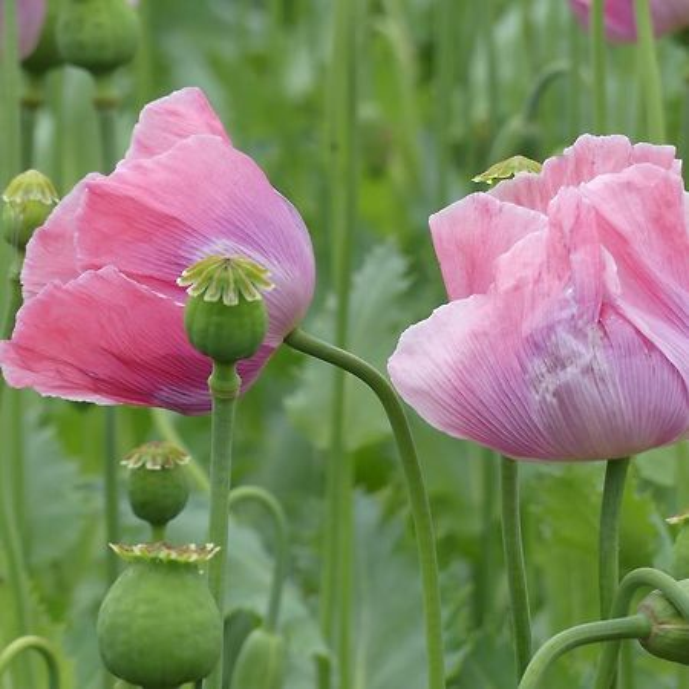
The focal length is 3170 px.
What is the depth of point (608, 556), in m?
0.870
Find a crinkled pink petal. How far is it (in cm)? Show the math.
Location: (199, 222)
Opposite edges: (86, 195), (313, 256)
Size in pixels = sqrt((313 - 86)**2 + (256 - 195)**2) = 235 px
Physical size ~ 6.5 cm
Distance from the camera = focal length * physical size / size in pixels = 3170 * 6.5 / 235 = 87.7 cm
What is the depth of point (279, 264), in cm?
89.4
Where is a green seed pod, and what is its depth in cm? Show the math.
Location: (225, 306)
Opposite edges: (221, 256), (228, 363)
Size in pixels = sqrt((228 - 221)**2 + (363 - 256)**2) = 107 px
Physical size ~ 2.7 cm
Distance from the camera = focal length * physical size / size in pixels = 3170 * 2.7 / 107 = 80.0 cm
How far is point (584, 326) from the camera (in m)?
0.854
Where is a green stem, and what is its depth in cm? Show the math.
Location: (515, 564)
Opposite edges: (506, 457), (522, 674)
Size in pixels = sqrt((522 - 506)**2 + (674 - 457)**2) = 218 px
Physical size ~ 6.2 cm
Distance from the camera = focal length * physical size / size in pixels = 3170 * 6.2 / 218 = 90.2 cm
